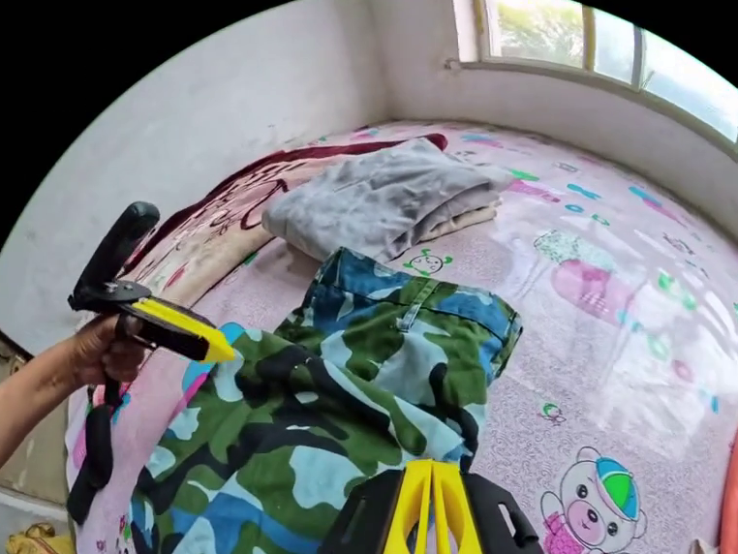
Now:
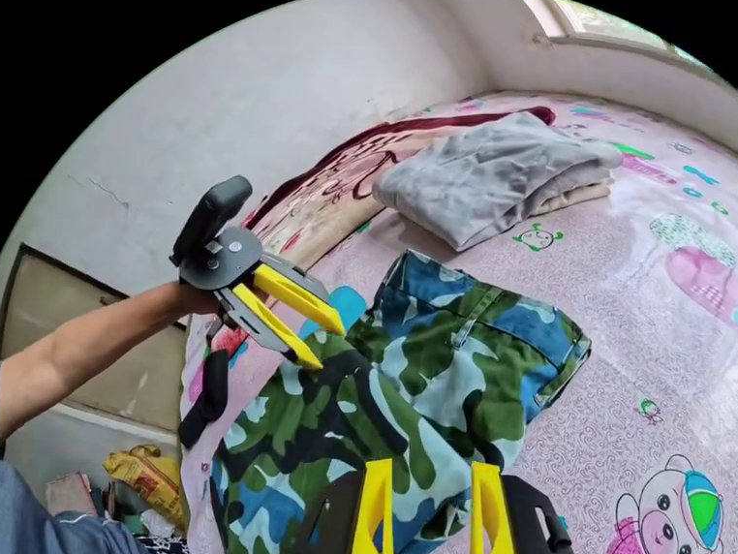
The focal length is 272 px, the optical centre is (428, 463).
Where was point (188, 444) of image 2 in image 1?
[79, 519]
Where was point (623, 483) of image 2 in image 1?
[542, 483]
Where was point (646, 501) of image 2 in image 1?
[566, 494]
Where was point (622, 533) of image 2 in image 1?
[552, 528]
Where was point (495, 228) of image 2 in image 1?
[386, 254]
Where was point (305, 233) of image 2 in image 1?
[190, 268]
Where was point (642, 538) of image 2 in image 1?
[571, 528]
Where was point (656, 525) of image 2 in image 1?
[580, 513]
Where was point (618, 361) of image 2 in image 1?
[516, 373]
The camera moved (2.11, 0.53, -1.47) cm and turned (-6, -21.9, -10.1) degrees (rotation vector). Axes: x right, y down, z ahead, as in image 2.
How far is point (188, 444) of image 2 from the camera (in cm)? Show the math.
In image 1: (79, 519)
Lens distortion: too large to triangulate
Depth by eye: about 57.9 cm
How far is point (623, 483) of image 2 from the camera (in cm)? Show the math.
In image 1: (542, 483)
Lens distortion: too large to triangulate
Depth by eye: about 23.7 cm
